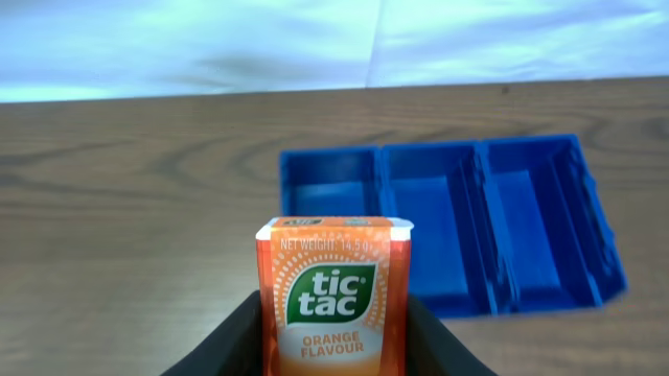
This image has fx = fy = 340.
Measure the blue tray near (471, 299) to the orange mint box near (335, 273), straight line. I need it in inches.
About 13.0 in
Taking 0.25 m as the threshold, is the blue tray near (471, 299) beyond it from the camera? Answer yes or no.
Yes
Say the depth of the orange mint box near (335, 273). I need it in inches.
About 2.8 in
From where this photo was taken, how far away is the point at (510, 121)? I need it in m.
About 0.437 m
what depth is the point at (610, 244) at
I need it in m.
About 0.300 m
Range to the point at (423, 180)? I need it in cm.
About 40.2 cm
